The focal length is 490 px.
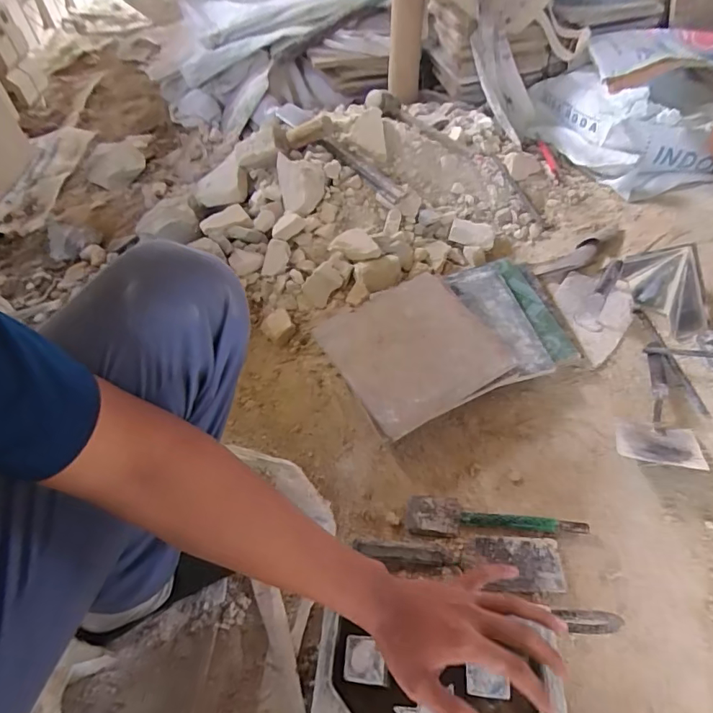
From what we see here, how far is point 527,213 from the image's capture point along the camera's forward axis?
1.12 meters

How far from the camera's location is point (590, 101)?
1213mm

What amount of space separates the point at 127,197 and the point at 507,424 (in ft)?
3.80

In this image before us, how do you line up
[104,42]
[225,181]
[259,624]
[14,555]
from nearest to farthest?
[14,555] → [259,624] → [225,181] → [104,42]

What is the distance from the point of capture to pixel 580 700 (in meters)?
0.55

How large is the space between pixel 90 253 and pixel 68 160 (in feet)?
1.86

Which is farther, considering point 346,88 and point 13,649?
point 346,88

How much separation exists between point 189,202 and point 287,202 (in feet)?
0.78

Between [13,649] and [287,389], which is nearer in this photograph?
[13,649]

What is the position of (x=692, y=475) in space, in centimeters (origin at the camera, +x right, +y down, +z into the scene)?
(48.5, 17.2, 70.2)

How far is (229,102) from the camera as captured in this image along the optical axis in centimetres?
144.9

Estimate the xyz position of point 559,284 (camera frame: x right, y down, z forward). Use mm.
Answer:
(407, -144, 977)

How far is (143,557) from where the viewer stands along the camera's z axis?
527 millimetres

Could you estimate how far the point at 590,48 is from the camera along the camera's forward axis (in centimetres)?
124.7

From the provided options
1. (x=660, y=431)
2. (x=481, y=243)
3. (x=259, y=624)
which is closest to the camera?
(x=259, y=624)

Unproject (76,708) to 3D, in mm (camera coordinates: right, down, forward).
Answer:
(-335, 421, 581)

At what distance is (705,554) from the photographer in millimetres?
629

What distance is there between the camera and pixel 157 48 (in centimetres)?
182.1

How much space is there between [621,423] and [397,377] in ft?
1.17

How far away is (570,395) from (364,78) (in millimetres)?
1120

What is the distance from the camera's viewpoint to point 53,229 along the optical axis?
1.15 metres

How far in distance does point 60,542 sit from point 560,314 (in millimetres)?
846
